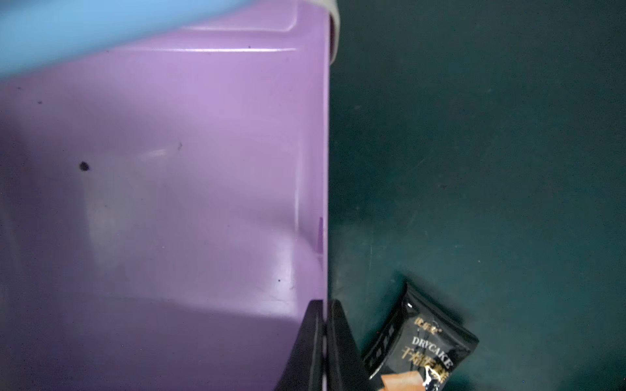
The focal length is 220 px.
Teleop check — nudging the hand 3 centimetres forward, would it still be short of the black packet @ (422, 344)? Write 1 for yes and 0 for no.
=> 0
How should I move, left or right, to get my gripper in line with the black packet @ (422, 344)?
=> right
